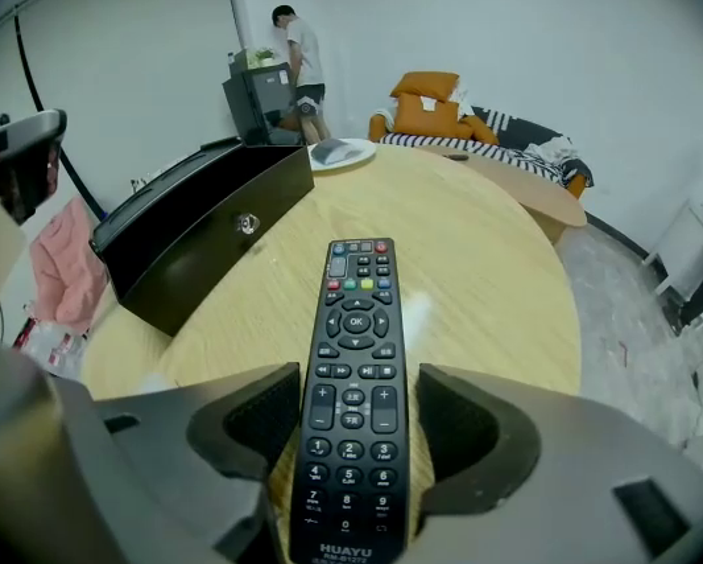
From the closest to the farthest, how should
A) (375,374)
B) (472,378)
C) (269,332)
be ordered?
1. (472,378)
2. (375,374)
3. (269,332)

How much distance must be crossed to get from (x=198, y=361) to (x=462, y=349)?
183 mm

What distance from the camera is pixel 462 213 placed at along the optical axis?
7.23 inches

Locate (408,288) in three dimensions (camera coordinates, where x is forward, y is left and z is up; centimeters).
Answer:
(14.1, -4.1, -0.5)

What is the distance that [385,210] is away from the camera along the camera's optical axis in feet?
0.66

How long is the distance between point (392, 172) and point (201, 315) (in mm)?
282

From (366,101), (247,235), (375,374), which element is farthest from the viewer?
(366,101)

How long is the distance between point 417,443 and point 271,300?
133mm

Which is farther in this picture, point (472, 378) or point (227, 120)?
point (227, 120)

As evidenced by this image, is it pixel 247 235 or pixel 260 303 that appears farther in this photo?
pixel 247 235

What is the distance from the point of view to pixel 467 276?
0.457ft

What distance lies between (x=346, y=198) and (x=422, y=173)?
11.8 cm

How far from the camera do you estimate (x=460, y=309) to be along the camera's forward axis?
0.12 metres

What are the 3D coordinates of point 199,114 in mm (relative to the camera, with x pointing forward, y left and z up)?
(1124, 1326, 1405)

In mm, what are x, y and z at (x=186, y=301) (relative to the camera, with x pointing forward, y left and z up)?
(142, 139, -19)

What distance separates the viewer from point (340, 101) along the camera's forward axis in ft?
6.06

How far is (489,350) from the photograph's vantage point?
0.10 meters

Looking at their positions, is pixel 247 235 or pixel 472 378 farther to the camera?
pixel 247 235

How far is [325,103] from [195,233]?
256.2 cm

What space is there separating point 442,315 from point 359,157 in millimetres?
266

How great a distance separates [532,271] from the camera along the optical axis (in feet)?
0.43

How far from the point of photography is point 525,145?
3.579 ft

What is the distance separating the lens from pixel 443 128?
1.26 metres
